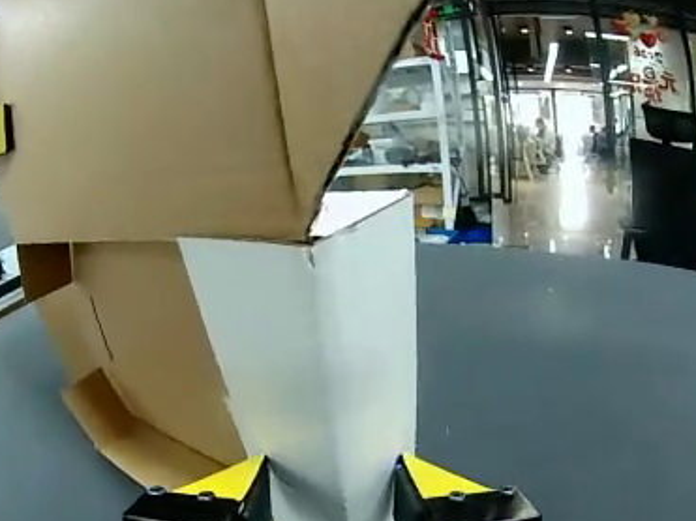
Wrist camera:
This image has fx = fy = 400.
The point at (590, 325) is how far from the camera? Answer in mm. 275 millimeters.
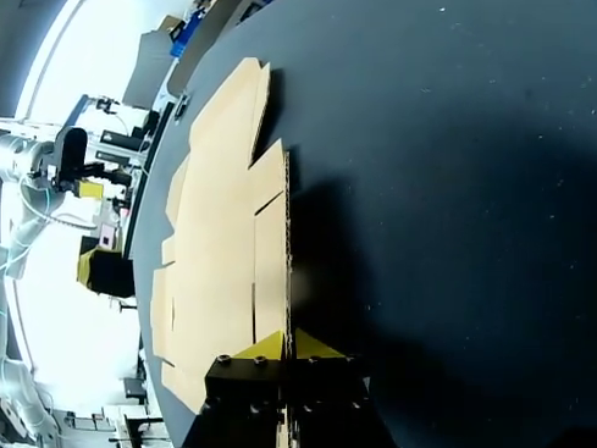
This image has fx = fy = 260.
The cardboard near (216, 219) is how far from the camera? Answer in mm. 225 millimeters.
